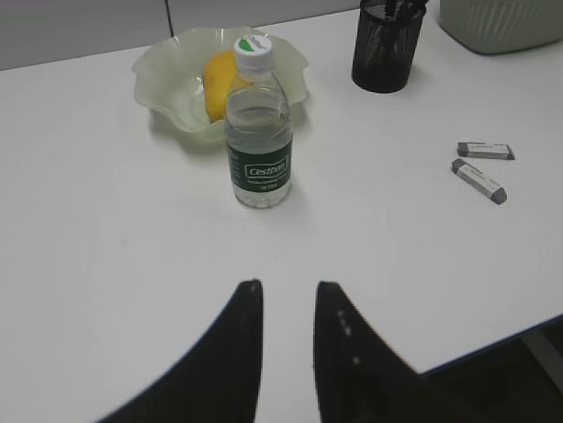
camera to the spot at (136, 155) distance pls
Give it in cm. Approximately 51.4 centimetres.
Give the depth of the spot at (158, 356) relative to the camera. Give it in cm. The camera is 36.4 centimetres from the spot at (158, 356).
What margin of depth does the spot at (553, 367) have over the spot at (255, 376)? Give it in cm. Around 98.6 centimetres, I think.
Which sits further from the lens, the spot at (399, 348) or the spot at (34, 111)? The spot at (34, 111) is further away.
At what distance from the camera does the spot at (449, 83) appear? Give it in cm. Somewhere near 61.8 centimetres.
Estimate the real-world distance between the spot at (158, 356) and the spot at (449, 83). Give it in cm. approx 50.6 centimetres
